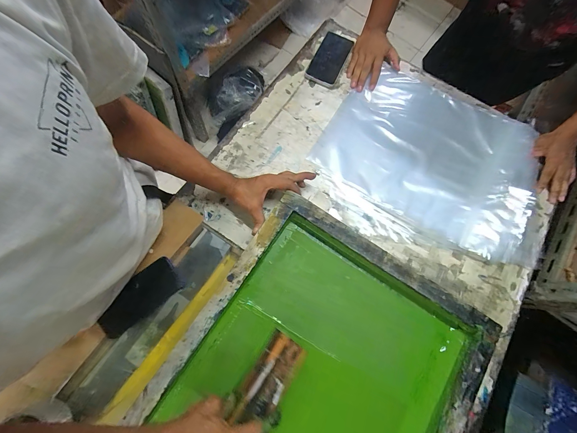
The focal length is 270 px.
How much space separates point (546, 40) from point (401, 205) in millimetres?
589

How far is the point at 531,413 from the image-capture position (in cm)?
60.8

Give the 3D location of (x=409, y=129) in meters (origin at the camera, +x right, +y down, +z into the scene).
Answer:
(0.289, -0.206, 0.631)

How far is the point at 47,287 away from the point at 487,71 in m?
1.236

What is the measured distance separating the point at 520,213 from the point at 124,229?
73.1cm

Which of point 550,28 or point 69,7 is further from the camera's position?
point 550,28

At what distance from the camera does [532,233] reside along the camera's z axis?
57.0cm

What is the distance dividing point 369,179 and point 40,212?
1.790ft

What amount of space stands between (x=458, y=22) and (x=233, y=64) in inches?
41.79

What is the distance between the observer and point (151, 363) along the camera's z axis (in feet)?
1.624

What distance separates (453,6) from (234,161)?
6.625 ft

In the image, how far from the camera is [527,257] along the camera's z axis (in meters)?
0.555

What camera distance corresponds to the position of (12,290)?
200 millimetres

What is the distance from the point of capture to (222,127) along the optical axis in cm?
141.9

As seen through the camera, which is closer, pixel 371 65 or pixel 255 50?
pixel 371 65

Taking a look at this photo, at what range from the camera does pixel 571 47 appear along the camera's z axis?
69.9 cm

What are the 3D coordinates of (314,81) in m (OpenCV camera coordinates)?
(0.063, -0.332, 0.655)

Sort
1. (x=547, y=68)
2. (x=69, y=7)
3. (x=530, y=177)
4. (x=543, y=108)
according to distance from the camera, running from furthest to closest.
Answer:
1. (x=543, y=108)
2. (x=547, y=68)
3. (x=530, y=177)
4. (x=69, y=7)

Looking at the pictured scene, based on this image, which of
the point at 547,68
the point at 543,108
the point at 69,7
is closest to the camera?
the point at 69,7

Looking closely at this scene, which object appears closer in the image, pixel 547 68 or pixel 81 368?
pixel 81 368

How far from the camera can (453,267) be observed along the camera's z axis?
548mm

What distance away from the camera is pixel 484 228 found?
1.818 feet

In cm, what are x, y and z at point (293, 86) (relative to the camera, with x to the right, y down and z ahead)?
(1.3, -32.2, 65.6)
